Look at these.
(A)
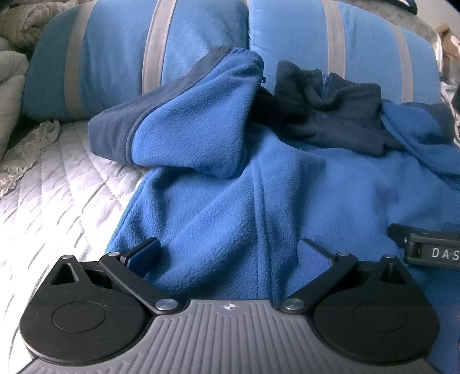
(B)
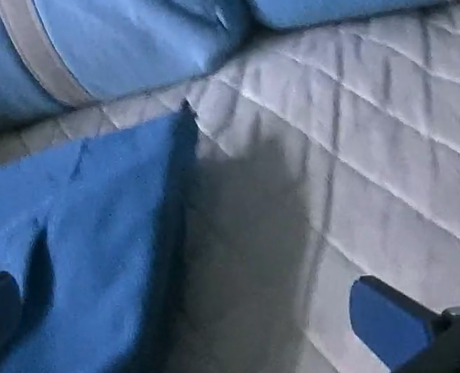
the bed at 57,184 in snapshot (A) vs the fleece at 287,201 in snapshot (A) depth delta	0.042 m
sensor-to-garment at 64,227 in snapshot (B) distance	0.297 m
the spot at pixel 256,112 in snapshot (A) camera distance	0.291 m
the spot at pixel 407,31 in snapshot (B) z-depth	0.356 m
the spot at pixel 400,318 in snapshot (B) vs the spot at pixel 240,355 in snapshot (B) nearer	The spot at pixel 400,318 in snapshot (B)
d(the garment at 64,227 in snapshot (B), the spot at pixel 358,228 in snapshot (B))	0.169 m
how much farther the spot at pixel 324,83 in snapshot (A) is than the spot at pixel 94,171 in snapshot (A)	0.121 m
